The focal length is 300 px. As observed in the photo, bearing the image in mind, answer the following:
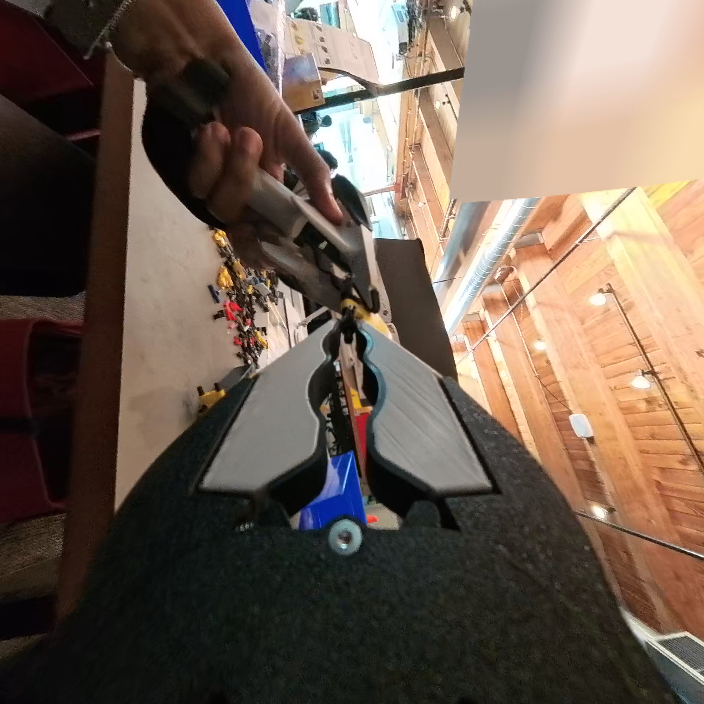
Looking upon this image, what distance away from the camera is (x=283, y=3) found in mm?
563

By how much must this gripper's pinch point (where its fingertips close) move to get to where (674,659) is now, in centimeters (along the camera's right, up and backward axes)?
(223.4, -214.2, -189.3)

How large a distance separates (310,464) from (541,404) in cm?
521.9

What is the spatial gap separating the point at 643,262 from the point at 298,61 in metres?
2.761

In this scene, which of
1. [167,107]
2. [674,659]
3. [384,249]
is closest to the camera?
[167,107]

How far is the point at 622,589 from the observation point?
11.893ft

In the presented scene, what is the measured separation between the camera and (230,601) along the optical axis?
0.045 m

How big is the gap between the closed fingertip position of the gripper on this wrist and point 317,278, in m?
0.057

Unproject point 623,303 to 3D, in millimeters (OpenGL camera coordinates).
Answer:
(2617, 471, -2843)

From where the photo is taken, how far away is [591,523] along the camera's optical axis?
382.5cm

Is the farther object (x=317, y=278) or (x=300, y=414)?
(x=317, y=278)

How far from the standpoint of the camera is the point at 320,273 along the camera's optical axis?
200 mm

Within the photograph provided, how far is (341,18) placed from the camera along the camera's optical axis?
4528mm

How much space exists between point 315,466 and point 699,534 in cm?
429.6

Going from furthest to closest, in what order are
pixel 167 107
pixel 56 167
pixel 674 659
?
1. pixel 674 659
2. pixel 56 167
3. pixel 167 107

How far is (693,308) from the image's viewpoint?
84.04 inches

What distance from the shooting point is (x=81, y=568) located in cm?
17.1

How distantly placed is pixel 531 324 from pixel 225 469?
512.2 centimetres

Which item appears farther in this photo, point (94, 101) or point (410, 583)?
point (94, 101)

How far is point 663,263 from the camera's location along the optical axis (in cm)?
225.4

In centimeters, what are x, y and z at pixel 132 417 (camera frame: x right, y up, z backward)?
(-15.5, -4.7, -20.9)

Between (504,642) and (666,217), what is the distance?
3.537 metres

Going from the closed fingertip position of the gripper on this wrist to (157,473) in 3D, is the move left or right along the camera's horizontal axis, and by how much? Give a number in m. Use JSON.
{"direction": "left", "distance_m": 0.044}

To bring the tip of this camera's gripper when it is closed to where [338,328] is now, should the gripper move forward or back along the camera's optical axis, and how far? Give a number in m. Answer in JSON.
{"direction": "back", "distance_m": 0.023}

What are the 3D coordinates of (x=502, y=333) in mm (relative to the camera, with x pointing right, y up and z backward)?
(2422, 298, -4752)

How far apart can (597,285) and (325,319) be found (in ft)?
9.389
